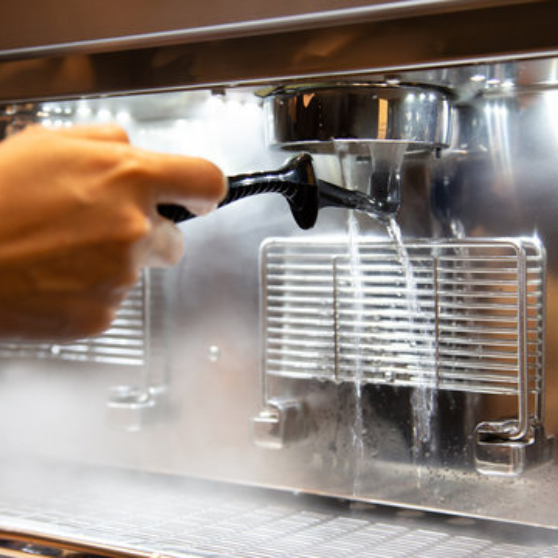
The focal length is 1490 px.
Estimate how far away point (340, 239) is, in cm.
68.8
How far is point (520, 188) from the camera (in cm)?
64.6
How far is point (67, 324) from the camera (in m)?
0.475
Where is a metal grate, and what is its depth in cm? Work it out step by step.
Pixel: (409, 316)
Edge pixels: (264, 301), (543, 329)
Span in the image = √((543 - 264)² + (329 - 301)²) = 280 px
True span ≈ 12.5 cm
Depth = focal length · true span / span in the image = 1490 · 12.5 / 280 = 66.5 cm
